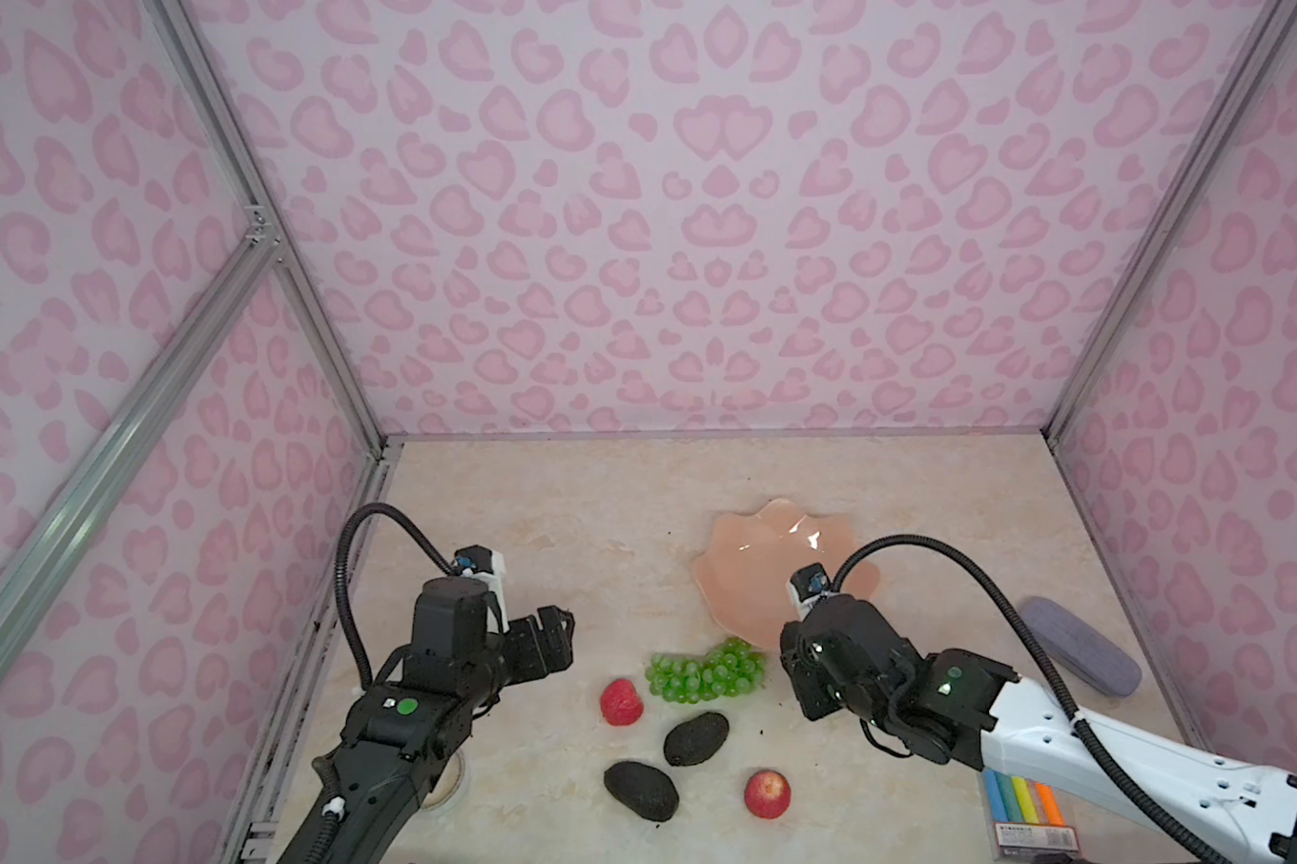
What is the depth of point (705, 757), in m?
0.867
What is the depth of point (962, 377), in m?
1.183
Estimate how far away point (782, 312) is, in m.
1.081
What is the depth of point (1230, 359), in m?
0.894
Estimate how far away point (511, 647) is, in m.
0.713
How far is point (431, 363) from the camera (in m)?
1.152
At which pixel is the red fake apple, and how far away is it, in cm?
(767, 793), 81.2 cm
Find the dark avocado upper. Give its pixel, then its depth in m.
(691, 741), 0.849 m
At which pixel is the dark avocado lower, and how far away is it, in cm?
(648, 792), 80.7 cm
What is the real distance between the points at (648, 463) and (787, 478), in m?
0.231
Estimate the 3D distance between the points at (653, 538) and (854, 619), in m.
0.535
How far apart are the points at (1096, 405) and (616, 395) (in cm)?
79.1
